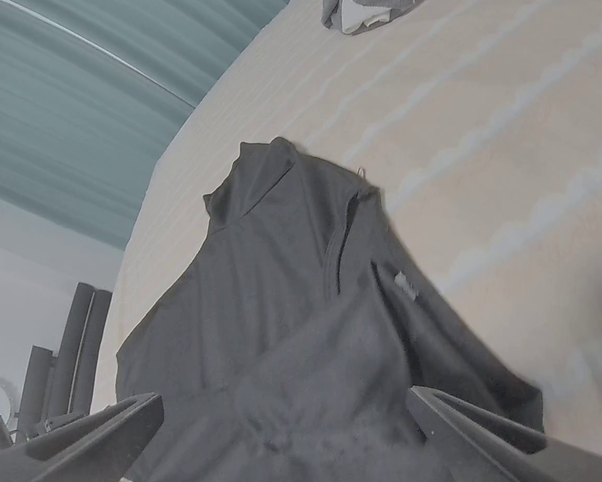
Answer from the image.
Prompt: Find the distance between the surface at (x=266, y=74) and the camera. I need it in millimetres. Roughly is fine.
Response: 604

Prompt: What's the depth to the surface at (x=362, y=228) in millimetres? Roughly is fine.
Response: 211

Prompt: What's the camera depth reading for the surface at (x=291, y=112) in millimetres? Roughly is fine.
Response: 396

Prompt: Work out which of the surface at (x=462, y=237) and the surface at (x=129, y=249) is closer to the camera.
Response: surface at (x=462, y=237)

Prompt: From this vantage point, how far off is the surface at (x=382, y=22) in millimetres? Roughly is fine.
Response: 321

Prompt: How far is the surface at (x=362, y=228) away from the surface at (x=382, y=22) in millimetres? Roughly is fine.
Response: 330

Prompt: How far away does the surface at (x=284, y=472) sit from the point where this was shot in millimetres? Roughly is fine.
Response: 150

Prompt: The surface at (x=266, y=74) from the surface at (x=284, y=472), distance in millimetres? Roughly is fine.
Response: 736

